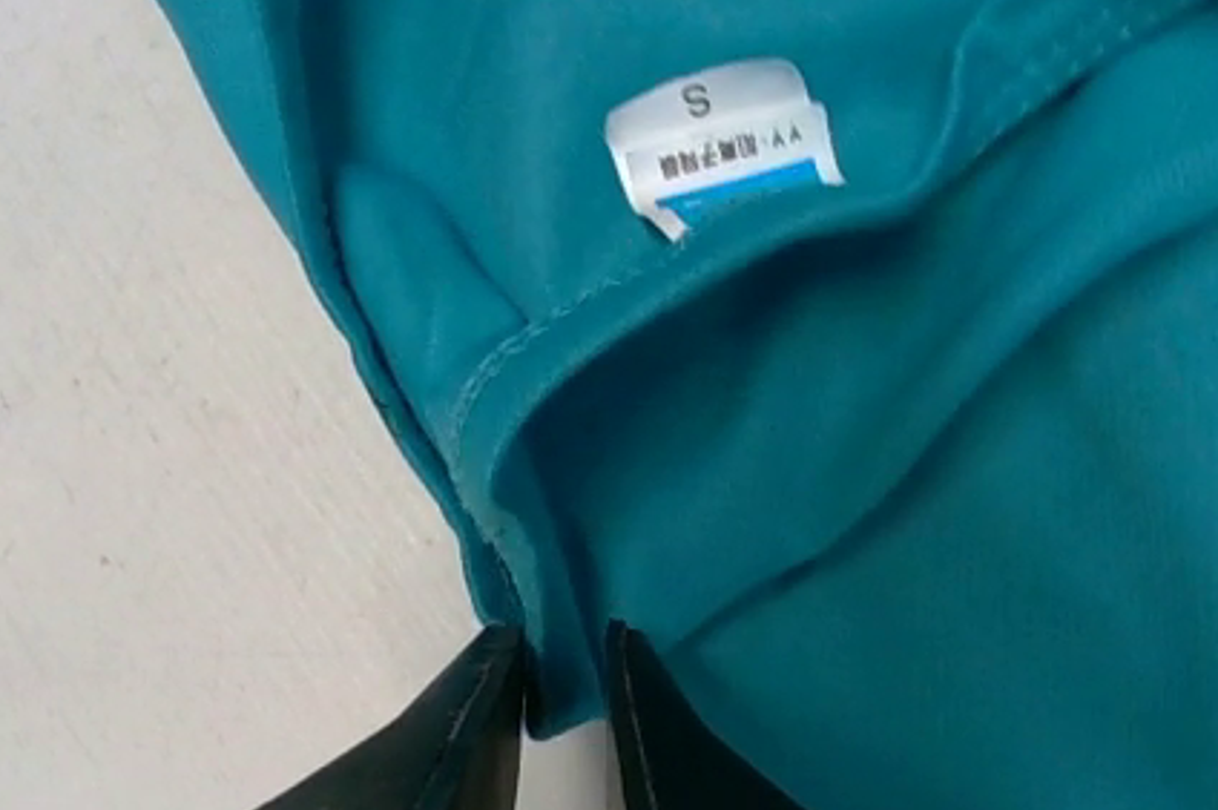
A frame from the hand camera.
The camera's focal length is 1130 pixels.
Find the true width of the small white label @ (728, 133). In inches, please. 1.1 in.
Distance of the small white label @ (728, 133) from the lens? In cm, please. 15.0 cm.
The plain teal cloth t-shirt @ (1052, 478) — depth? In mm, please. 156 mm.
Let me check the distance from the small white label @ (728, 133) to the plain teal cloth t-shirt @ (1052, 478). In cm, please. 6.5 cm.
